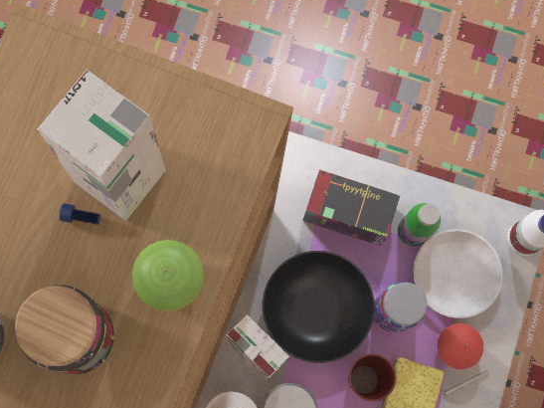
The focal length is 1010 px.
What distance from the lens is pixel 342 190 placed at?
5.006 ft

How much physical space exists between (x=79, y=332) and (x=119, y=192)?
0.135 metres

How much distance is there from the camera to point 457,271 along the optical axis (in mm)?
1581

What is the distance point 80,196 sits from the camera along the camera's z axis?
1031mm

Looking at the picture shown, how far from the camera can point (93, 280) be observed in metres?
1.014

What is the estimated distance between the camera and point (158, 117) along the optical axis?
1.051 m

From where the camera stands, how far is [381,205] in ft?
4.998

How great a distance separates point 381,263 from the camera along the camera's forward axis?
1584mm

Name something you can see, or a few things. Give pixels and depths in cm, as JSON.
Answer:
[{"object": "bottle", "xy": [534, 232], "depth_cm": 149.2}, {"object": "cup", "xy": [372, 377], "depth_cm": 154.3}, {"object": "bowl", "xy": [318, 306], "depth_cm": 156.2}]

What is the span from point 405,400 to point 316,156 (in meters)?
0.406

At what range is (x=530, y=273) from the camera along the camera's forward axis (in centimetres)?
159.0

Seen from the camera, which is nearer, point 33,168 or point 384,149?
point 33,168

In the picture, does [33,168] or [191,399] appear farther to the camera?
[191,399]

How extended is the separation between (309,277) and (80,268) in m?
0.608

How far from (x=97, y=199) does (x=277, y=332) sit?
574mm

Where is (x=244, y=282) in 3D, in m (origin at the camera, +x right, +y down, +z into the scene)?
(-0.043, 0.121, 1.559)

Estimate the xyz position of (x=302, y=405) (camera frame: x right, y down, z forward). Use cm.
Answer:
(4.6, 30.0, 150.0)
